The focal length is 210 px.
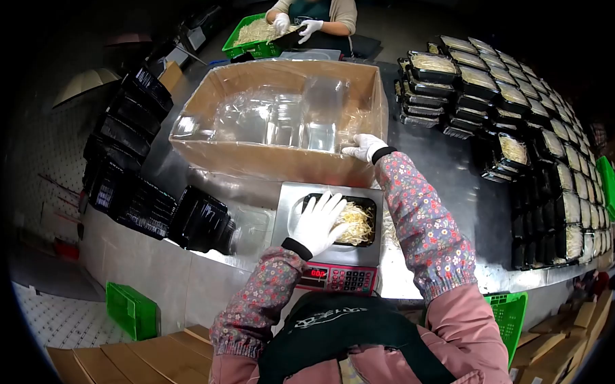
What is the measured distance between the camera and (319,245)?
426 millimetres

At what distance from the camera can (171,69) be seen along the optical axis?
42.18 inches

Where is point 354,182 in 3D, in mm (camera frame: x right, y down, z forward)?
(143, -30, 630)

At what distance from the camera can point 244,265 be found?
64.4cm

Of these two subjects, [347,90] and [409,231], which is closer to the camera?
[409,231]

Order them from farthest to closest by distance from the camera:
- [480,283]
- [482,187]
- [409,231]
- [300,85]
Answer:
[300,85] → [482,187] → [480,283] → [409,231]

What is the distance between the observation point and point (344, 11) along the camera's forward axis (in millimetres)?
812

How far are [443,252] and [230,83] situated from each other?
1045 mm

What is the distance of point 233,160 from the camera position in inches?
25.28

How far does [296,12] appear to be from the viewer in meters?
0.870

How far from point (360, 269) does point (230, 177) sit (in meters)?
0.574

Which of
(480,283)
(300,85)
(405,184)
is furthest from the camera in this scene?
(300,85)

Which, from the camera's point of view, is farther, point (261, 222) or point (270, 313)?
point (261, 222)

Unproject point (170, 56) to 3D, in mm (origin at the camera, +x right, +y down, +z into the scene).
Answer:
(-2162, -2080, 2214)

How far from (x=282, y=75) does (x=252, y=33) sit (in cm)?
94.3

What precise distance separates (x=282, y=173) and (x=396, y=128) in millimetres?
528

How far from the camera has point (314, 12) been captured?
81.7 centimetres

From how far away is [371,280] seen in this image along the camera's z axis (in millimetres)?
533

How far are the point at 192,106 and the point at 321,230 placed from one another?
744mm

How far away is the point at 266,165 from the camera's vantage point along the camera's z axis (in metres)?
0.621

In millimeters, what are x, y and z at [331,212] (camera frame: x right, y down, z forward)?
(54, 46, 477)

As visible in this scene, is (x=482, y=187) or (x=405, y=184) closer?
(x=405, y=184)

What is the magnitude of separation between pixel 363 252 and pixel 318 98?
0.564 m
